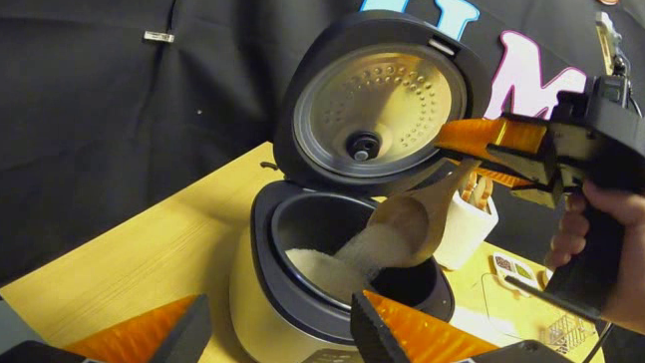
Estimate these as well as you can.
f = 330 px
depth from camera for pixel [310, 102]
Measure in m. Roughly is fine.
Maybe 0.32 m.

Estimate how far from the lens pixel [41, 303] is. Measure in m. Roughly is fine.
Pixel [41, 303] sits about 0.22 m away.

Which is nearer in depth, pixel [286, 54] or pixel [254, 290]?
Pixel [254, 290] is the nearer one.

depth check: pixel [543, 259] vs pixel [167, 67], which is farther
Pixel [543, 259] lies farther out.

